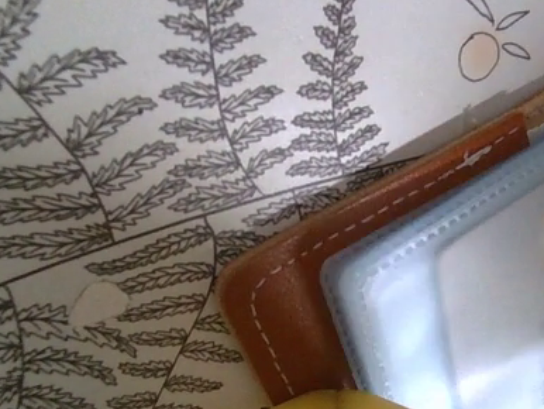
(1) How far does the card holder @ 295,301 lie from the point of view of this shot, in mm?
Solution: Approximately 82 millimetres.
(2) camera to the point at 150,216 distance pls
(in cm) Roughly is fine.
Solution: That's 7 centimetres.
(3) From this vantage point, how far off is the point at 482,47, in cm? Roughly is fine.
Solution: Roughly 9 centimetres from the viewpoint.
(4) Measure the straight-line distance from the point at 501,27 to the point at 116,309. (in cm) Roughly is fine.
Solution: They're about 7 centimetres apart.
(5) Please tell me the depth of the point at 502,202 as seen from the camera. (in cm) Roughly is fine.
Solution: 8 centimetres or so.
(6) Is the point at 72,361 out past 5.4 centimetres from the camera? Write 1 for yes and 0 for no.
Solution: 1
